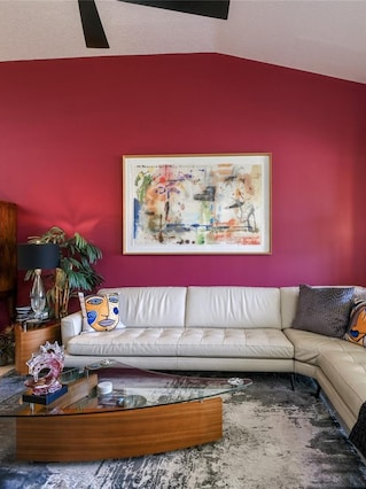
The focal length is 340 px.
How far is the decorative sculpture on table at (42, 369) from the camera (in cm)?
196.9
